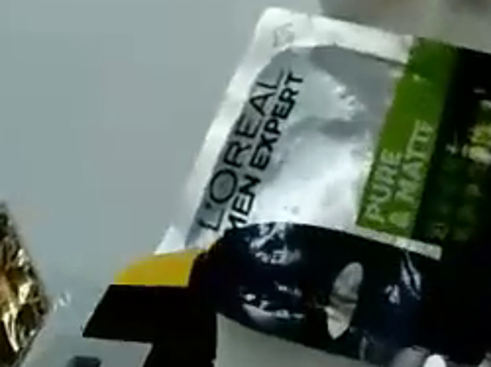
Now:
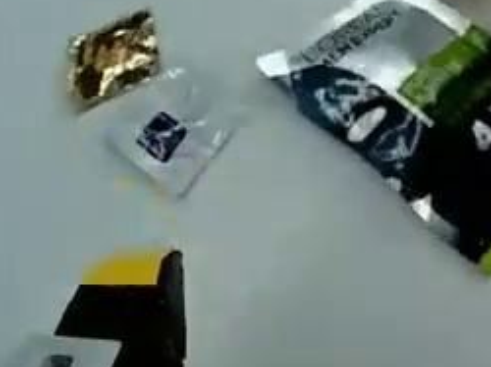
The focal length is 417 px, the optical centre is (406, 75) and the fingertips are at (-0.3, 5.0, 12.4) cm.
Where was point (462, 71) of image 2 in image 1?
[438, 131]
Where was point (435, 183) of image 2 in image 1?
[480, 340]
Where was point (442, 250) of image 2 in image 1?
out of view
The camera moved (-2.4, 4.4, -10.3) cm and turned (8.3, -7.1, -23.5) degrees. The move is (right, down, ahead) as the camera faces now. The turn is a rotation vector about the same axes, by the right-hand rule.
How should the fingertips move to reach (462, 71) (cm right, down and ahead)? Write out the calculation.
In image 1: (438, 131)
Lens distortion: small
With the camera's turn undone = (438, 131) rotated by (-8.3, 7.1, 23.5) degrees = (452, 213)
Shift in y = 213 − 71 = 142 px
Pixels from centre = 213 − 75 = 138 px
Depth = (focal length × move down − pixels from centre × move ahead) / shift = (417 × 4.4 − 138 × (-10.3)) / 142 = (1834.8 − (-1421.4)) / 142 = 3256.2 / 142 = 22.9 cm
Right of the camera = (x − centre x) × depth / focal length = (462 − 406) × 22.9 / 417 = 3.1 cm
Down from the camera = (y − centre y) × depth / focal length = (71 − 75) × 22.9 / 417 = -0.2 cm
Offset = (right, down, depth) − fingertips = (3.1, -0.2, 22.9) − (-0.3, 5.0, 12.4) = (3.4, -5.2, 10.5) cm
Would the fingertips close on that exact spot? no
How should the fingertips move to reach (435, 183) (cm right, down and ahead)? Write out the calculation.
In image 1: (480, 340)
Lens distortion: too large to triangulate
Depth by eye ≈ 18.9 cm
Right of the camera = (x − centre x) × depth / focal length = (435 − 406) × 18.9 / 417 = 1.3 cm
Down from the camera = (y − centre y) × depth / focal length = (183 − 75) × 18.9 / 417 = 4.9 cm
Offset = (right, down, depth) − fingertips = (1.3, 4.9, 18.9) − (-0.3, 5.0, 12.4) = (1.6, -0.1, 6.5) cm
Would the fingertips close on that exact spot? no
